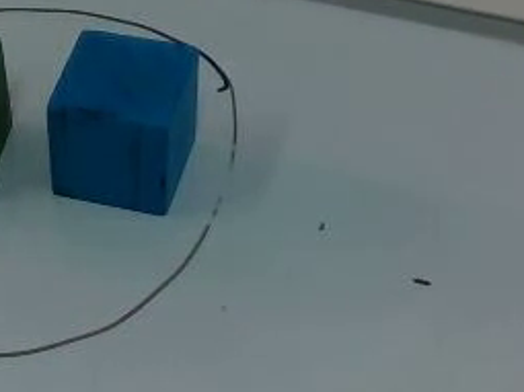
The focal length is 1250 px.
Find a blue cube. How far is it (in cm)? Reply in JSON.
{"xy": [120, 113], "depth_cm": 47.7}
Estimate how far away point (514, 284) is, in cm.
48.0
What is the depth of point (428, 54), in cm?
57.0
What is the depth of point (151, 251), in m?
0.50
